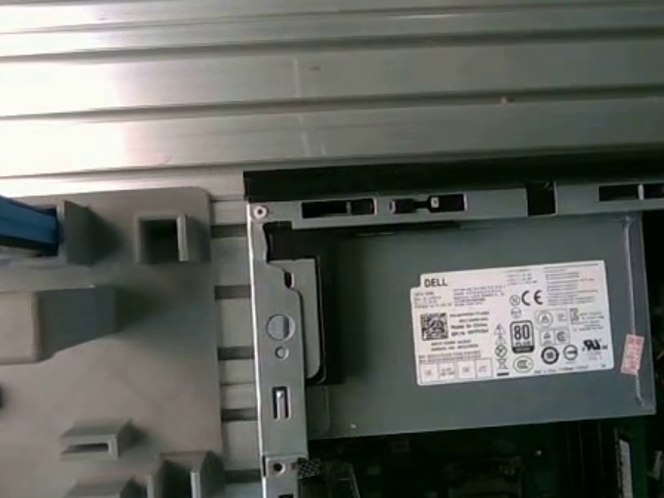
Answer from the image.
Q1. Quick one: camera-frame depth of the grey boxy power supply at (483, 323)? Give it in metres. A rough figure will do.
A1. 0.23 m

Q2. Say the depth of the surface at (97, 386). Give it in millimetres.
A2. 359 mm

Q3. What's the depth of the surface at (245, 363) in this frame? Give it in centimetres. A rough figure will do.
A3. 37 cm

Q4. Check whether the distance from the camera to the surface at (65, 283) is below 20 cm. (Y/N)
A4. N

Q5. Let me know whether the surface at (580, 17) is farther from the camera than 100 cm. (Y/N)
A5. N

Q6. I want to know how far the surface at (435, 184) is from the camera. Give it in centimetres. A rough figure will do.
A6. 22 cm

